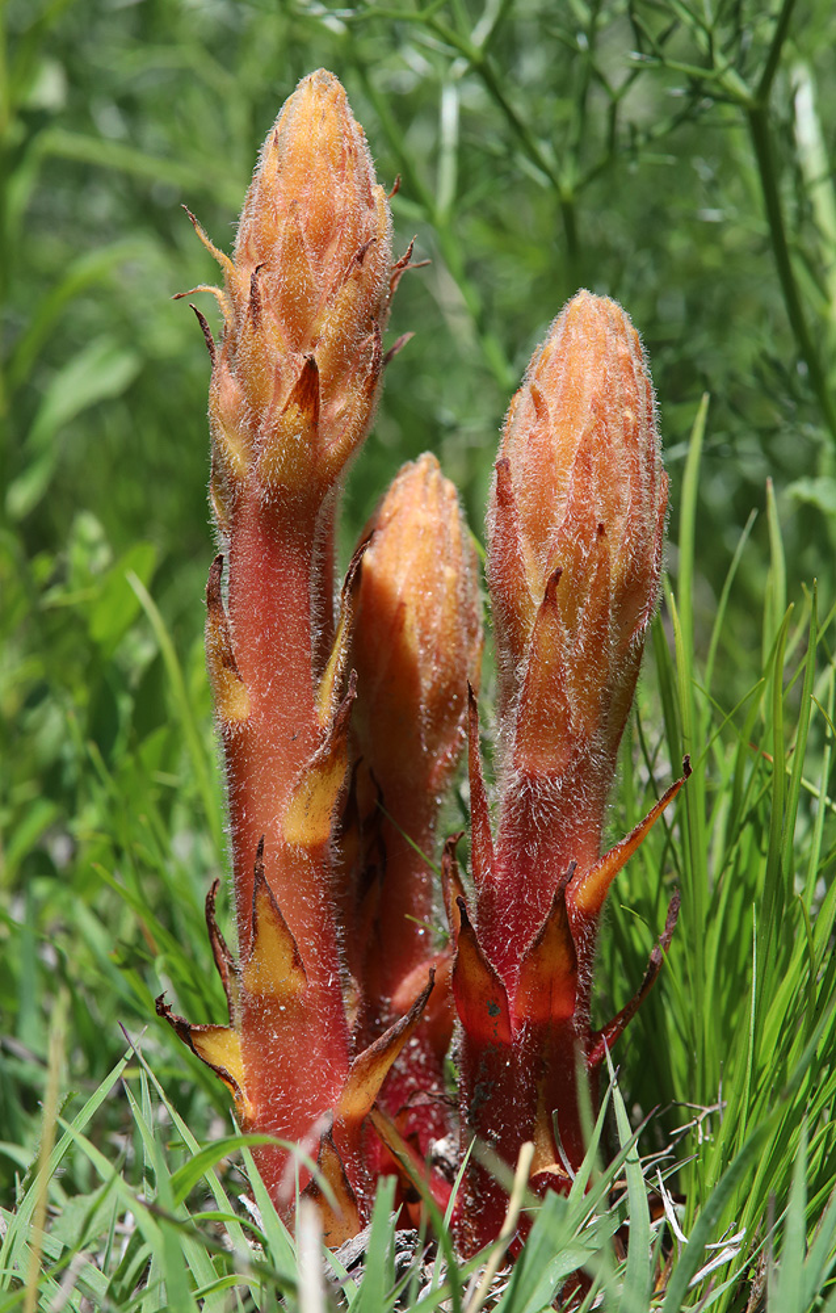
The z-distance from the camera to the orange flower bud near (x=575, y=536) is 27 cm.
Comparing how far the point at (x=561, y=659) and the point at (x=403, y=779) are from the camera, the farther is the point at (x=403, y=779).
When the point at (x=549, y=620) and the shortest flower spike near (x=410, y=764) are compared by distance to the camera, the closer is the point at (x=549, y=620).
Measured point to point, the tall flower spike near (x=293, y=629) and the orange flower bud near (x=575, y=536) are 5 cm apart.
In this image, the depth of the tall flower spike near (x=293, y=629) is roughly 29 cm.
